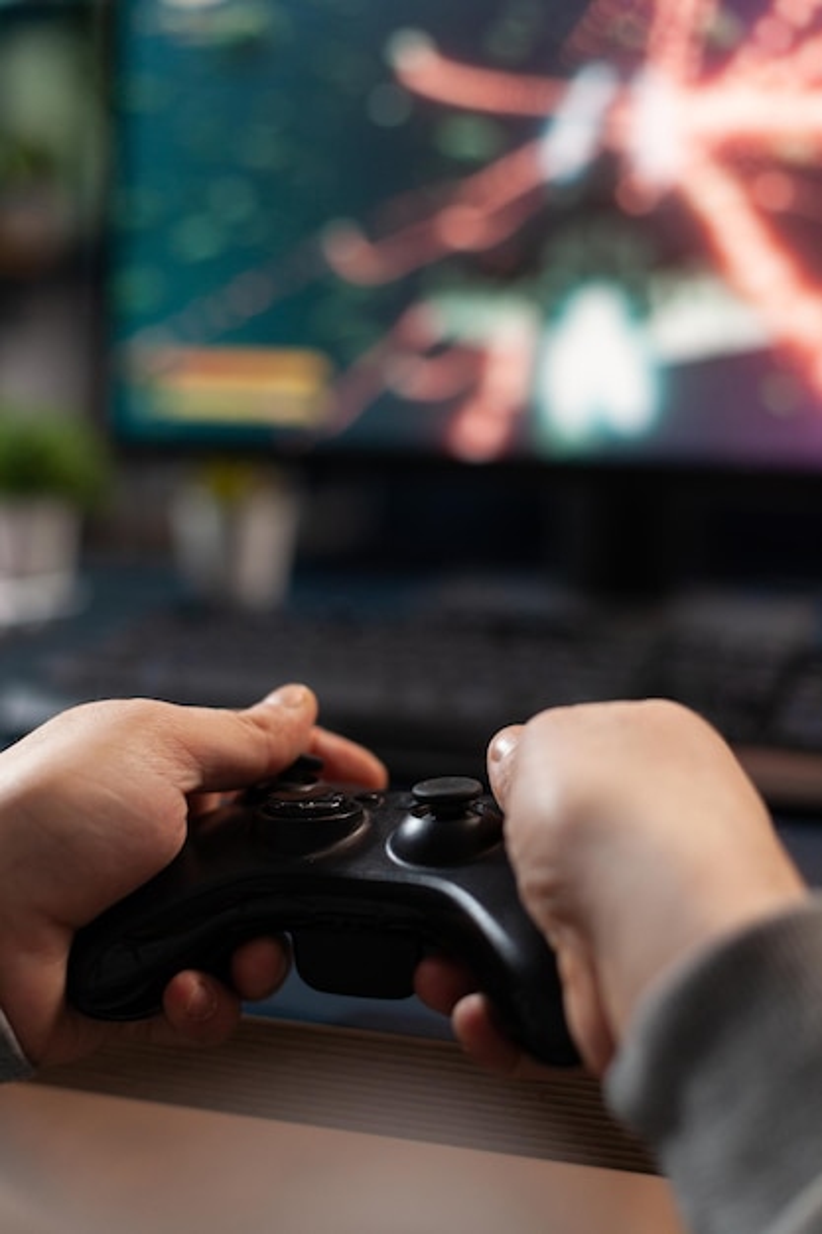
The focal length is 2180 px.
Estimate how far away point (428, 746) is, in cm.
88.0
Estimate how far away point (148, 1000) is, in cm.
65.6
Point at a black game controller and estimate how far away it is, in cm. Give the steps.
Position in the image: (334, 903)
Endpoints: (77, 935), (519, 903)
Apparent size = √((519 - 77)² + (935 - 903)²) = 443 px
True size ≈ 13.2 cm
Distance from the camera = focal length · true size / apparent size = 2180 · 13.2 / 443 = 65.0 cm
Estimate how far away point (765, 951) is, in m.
0.531
